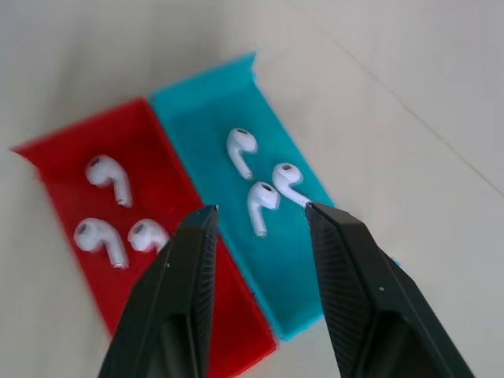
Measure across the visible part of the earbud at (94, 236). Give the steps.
Real size ≈ 3.1 cm
Opposite edges: (76, 227), (125, 252)
Apparent size = √((125 - 76)² + (252 - 227)²) = 55 px
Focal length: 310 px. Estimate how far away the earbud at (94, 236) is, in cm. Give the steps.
Distance from the camera = focal length × real size / apparent size = 310 × 3.1 / 55 = 17.5 cm
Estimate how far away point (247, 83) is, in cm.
22.0
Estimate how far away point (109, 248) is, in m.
0.18
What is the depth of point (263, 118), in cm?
21.4
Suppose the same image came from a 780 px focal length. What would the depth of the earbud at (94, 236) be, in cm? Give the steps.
Distance from the camera = focal length × real size / apparent size = 780 × 3.1 / 55 = 44.0 cm
